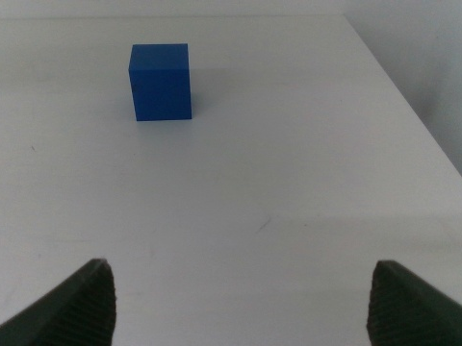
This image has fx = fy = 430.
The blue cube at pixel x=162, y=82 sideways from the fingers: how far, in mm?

Left: 57 millimetres

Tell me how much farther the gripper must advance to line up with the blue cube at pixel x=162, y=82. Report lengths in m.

Approx. 0.274 metres

